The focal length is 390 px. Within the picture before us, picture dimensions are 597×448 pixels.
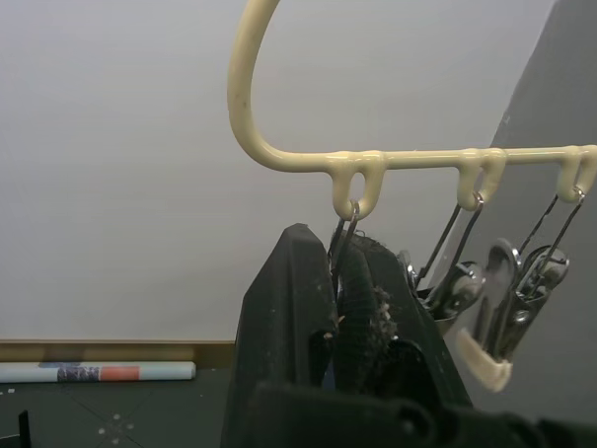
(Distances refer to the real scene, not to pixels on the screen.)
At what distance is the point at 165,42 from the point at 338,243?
0.554m

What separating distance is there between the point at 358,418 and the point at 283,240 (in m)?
0.042

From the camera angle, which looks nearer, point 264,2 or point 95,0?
point 264,2

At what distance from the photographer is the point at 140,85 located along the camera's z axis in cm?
56.2

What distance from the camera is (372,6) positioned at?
0.565 m

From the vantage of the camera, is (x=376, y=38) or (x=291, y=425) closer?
(x=291, y=425)

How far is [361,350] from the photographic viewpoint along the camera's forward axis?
0.068 metres

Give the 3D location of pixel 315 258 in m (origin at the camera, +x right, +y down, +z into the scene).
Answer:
(0.003, 0.007, 0.077)

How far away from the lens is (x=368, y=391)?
66 millimetres

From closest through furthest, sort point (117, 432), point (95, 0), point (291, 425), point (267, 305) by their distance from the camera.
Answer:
1. point (291, 425)
2. point (267, 305)
3. point (95, 0)
4. point (117, 432)

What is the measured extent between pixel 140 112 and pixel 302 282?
59.0cm

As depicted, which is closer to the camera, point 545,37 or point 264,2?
point 264,2

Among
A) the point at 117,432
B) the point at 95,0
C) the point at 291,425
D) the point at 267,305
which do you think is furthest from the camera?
the point at 117,432

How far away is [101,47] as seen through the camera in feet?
1.737

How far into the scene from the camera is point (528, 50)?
0.655 metres

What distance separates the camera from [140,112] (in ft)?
1.898

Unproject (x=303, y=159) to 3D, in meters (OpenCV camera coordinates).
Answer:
(0.001, -0.017, 0.101)

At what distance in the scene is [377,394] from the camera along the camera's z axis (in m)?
0.066

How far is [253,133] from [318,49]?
0.543m

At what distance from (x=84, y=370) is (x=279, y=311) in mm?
906

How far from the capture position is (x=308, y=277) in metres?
0.072

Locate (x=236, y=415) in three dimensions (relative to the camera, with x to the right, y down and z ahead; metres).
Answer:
(-0.010, 0.030, 0.061)
